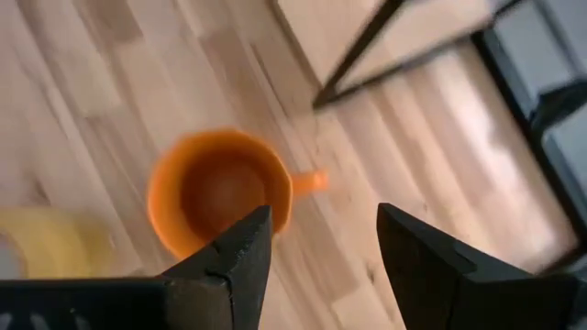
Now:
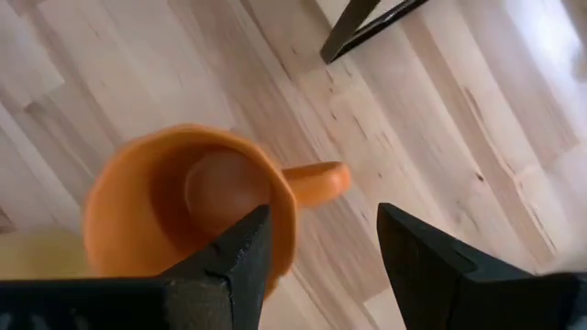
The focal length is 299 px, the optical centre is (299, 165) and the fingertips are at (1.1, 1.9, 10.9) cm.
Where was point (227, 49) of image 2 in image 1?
[244, 94]
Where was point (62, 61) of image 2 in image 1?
[123, 88]
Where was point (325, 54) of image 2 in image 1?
[315, 105]
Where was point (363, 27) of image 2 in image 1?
[343, 88]
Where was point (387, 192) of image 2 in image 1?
[355, 213]
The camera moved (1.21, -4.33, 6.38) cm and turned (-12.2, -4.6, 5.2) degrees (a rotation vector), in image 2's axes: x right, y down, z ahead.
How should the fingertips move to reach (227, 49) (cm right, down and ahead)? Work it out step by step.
In image 1: (244, 94)
Lens distortion: small
Corrected for the turn = (244, 94) rotated by (12.2, 4.6, -5.2) degrees = (256, 28)
Shift in x = 256 - 227 = 29 px
Pixels from centre = 256 - 299 = -43 px
Depth = (focal length * move right - pixels from centre * move ahead) / shift = (299 * 1.21 - (-43) * 6.38) / 29 = (361.79 - (-274.34)) / 29 = 636.13 / 29 = 21.9 cm
Right of the camera = (x - centre x) * depth / focal length = (227 - 299) * 21.9 / 299 = -5.3 cm
Down from the camera = (y - centre y) * depth / focal length = (49 - 165) * 21.9 / 299 = -8.5 cm
From the fingertips = (right, down, depth) - fingertips = (-5.3, -8.5, 21.9) - (1.1, 1.9, 10.9) = (-6.4, -10.4, 11.0) cm
Would the fingertips close on that exact spot? no
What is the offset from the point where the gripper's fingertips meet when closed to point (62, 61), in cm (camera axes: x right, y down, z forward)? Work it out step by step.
In image 1: (123, 88)
Lens distortion: small
Corrected for the turn = (123, 88) rotated by (12.2, 4.6, -5.2) degrees = (133, 37)
Shift in x = 133 - 62 = 71 px
Pixels from centre = 133 - 299 = -166 px
Depth = (focal length * move right - pixels from centre * move ahead) / shift = (299 * 1.21 - (-166) * 6.38) / 71 = (361.79 - (-1059.08)) / 71 = 1420.87 / 71 = 20.0 cm
Right of the camera: about -16.1 cm
Down from the camera: about -7.0 cm
From the fingertips = (right, down, depth) - fingertips = (-16.1, -7.0, 20.0) - (1.1, 1.9, 10.9) = (-17.2, -8.9, 9.1) cm
Would the fingertips close on that exact spot? no
